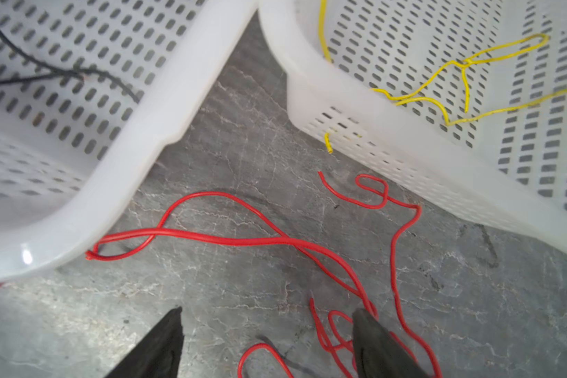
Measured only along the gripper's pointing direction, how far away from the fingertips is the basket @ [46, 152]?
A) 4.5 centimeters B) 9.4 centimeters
B

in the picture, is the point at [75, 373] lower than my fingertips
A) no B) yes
B

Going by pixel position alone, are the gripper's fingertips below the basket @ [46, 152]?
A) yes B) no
A

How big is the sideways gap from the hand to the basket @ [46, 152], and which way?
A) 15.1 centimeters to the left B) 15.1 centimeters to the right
A

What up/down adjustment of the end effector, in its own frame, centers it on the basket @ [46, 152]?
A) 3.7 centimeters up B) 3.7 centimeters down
A

